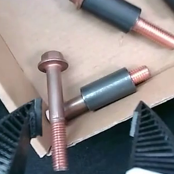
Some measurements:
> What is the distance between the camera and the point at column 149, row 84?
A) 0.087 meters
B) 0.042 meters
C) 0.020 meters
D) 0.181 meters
D) 0.181 meters
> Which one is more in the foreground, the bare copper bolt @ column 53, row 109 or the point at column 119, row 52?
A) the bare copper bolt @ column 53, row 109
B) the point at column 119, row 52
A) the bare copper bolt @ column 53, row 109
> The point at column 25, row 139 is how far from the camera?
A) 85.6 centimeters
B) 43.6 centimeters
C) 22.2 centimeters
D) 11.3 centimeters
D) 11.3 centimeters
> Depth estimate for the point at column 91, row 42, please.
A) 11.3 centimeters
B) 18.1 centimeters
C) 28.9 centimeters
B) 18.1 centimeters
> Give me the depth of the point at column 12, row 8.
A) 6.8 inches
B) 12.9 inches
A) 6.8 inches
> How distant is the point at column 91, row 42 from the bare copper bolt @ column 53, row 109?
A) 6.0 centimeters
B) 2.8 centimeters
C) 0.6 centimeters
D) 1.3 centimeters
A) 6.0 centimeters
